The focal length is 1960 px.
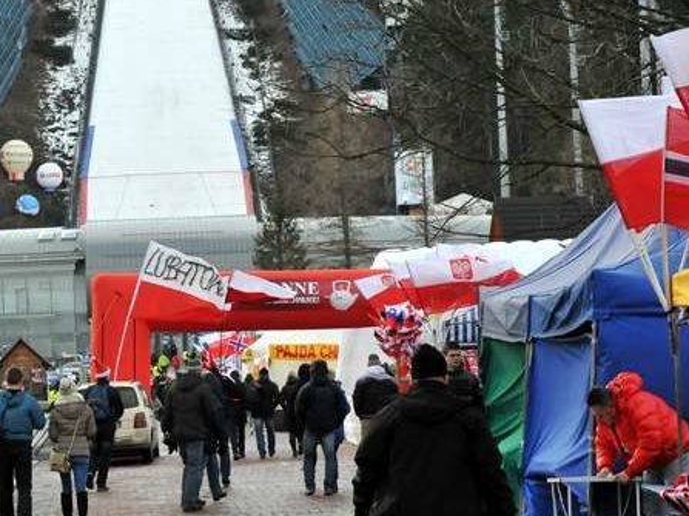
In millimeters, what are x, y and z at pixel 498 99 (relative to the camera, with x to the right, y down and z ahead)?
(1312, -1351, 16676)

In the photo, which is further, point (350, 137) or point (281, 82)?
point (350, 137)

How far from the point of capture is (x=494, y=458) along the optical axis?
9151mm

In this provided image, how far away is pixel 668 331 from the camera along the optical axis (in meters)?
13.3

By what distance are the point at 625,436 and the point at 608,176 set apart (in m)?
2.04

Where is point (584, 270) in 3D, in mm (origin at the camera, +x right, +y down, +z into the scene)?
(1814, 93, 14791)

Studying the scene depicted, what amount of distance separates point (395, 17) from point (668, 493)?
15.9 feet

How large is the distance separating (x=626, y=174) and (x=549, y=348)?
4025 mm

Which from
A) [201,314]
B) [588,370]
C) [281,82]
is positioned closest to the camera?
[588,370]

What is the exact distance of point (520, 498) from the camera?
15.2 m

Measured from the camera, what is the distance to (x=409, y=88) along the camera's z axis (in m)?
15.0

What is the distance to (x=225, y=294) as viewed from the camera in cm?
3095

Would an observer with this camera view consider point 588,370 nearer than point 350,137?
Yes

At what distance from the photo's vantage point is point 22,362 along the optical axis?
61.7 metres

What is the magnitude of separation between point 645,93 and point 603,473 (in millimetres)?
3929

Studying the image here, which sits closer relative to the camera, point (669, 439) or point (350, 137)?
point (669, 439)

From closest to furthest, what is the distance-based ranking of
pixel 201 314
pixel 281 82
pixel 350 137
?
pixel 281 82 → pixel 201 314 → pixel 350 137

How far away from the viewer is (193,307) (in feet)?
101

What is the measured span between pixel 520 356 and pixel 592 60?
269 cm

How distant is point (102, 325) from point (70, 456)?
14.0 meters

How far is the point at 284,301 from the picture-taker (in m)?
32.9

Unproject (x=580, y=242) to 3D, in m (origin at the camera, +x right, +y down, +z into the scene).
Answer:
(1.95, -0.13, 16.21)

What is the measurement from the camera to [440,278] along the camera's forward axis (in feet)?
73.8
